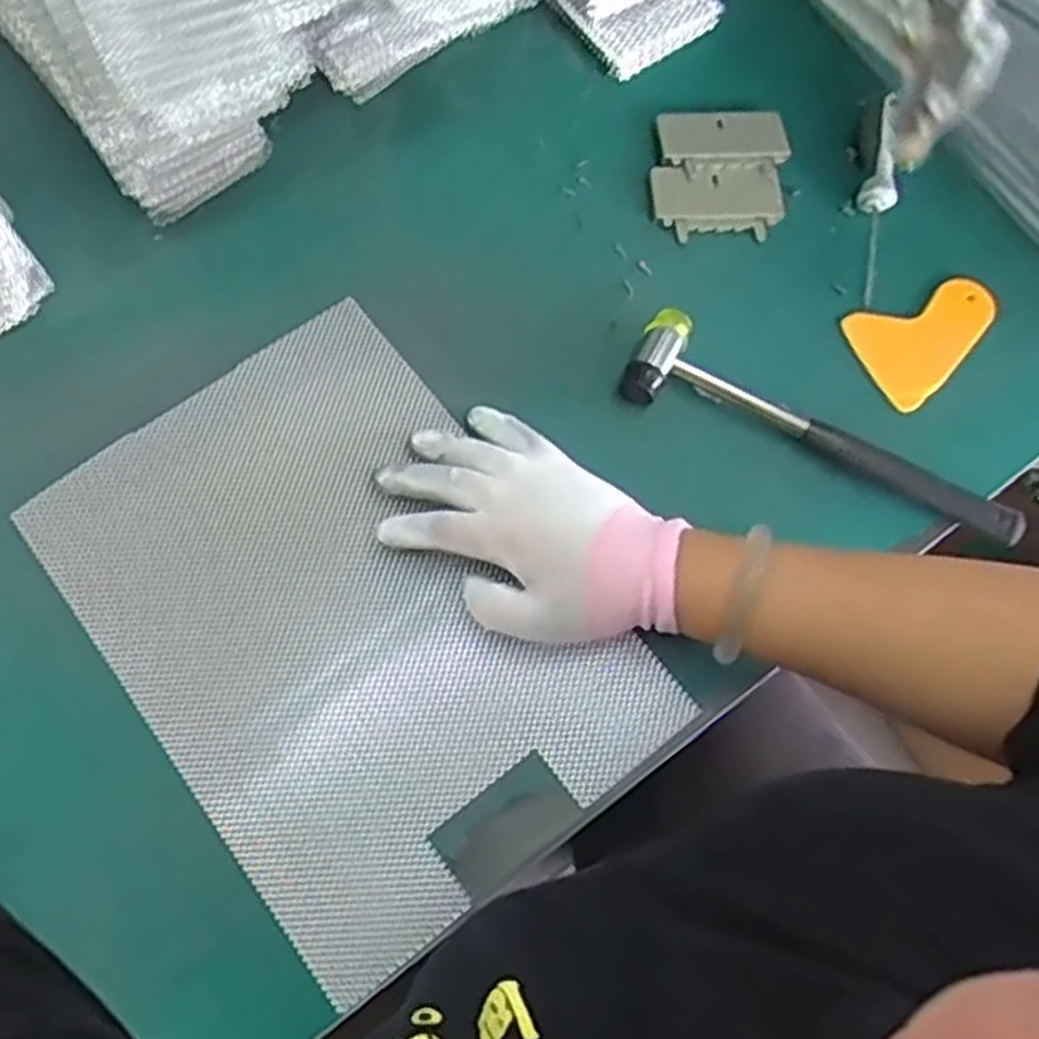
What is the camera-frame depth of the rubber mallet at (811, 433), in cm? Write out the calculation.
Edge pixels: (637, 347), (1021, 539)
Real span across the view ≈ 26.4 cm
Span in pixels = √((1021 − 637)² + (539 − 347)²) = 429 px
Focal length ≈ 910 px
Depth = focal length × real span ÷ span in pixels = 910 × 26.4 ÷ 429 = 56.0 cm
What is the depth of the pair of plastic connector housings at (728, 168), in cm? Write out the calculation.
Edge pixels: (648, 180), (780, 180)
Real span across the view ≈ 9.0 cm
Span in pixels = 780 − 648 = 132 px
Depth = focal length × real span ÷ span in pixels = 910 × 9.0 ÷ 132 = 62.0 cm
